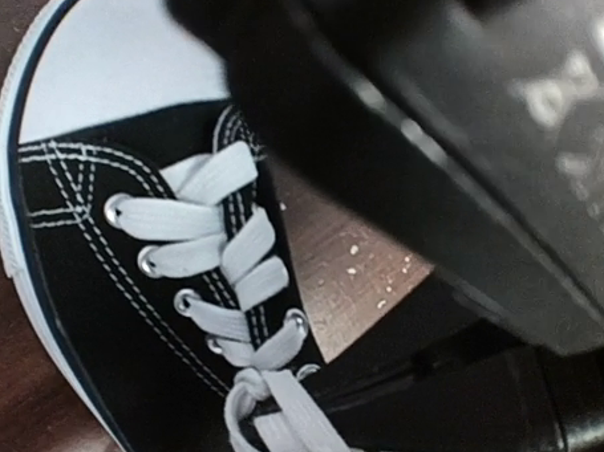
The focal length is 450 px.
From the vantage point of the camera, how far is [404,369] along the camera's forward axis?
0.087 meters

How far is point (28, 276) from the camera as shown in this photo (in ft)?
0.355

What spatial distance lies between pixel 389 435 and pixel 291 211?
0.121 m

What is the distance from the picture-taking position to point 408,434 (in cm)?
7.7

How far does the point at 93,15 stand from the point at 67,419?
0.417 ft

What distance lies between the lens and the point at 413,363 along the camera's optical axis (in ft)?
0.282

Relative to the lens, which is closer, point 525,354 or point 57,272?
point 525,354

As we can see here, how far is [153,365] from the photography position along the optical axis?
0.122 meters

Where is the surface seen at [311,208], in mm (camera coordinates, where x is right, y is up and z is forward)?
(4, 8, 196)

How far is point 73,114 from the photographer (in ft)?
0.355

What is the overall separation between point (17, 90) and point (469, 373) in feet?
0.431

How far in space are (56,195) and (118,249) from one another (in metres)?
0.023

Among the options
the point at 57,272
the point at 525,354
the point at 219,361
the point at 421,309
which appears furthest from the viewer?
the point at 219,361

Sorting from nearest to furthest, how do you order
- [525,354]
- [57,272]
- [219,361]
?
[525,354] < [57,272] < [219,361]

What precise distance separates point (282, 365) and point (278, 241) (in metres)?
0.035

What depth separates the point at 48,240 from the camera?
0.355 ft

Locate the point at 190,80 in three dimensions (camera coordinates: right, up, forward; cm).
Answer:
(-3.2, 4.2, 12.2)

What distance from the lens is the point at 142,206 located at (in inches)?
4.45

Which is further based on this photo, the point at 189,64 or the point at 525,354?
the point at 189,64

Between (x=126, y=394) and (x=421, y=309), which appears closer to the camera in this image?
(x=421, y=309)

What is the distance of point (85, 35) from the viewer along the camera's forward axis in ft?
0.360

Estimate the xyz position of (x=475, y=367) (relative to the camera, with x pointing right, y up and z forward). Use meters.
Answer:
(0.030, -0.025, 0.072)
